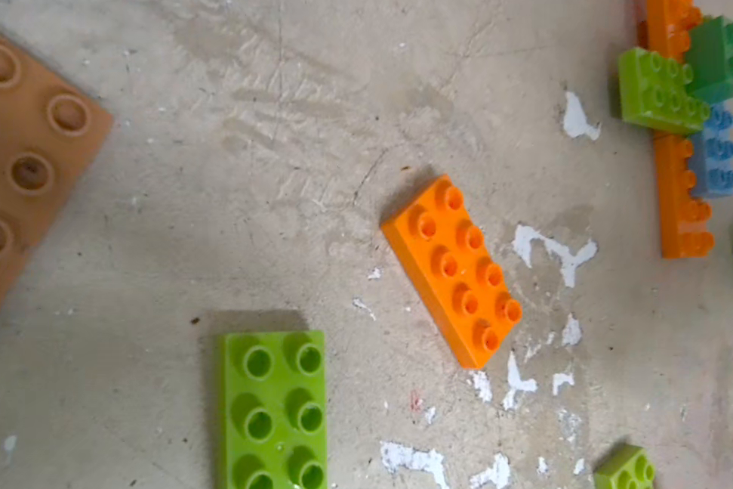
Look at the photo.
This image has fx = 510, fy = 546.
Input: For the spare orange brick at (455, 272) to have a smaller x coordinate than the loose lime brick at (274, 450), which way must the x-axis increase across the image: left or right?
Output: left
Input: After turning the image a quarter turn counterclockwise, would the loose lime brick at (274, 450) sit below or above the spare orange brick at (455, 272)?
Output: below
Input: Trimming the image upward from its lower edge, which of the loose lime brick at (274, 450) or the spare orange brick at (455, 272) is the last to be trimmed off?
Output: the spare orange brick
